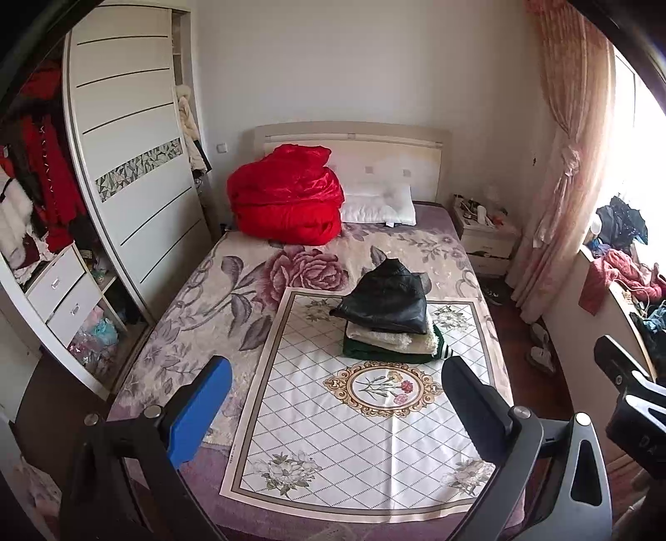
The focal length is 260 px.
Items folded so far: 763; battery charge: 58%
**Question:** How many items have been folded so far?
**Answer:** So far, 763 items have been folded.

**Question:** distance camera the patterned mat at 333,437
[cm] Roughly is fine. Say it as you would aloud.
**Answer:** thirty-six centimetres

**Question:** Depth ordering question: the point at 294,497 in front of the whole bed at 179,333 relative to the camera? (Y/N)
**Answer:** Y

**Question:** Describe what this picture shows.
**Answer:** A wide-angle view of a bedroom shows black gripper arms in front of a bed with a red bundle, a white pillow and a folded pile on it, between an open wardrobe and a bright window.

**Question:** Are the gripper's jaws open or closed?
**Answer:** The jaws at the bottom of the photo are spread open.

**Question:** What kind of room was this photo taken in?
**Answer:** It was taken in a bedroom.

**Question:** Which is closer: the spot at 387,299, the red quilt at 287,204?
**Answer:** the spot at 387,299

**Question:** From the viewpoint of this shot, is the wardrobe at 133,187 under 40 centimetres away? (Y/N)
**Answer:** N

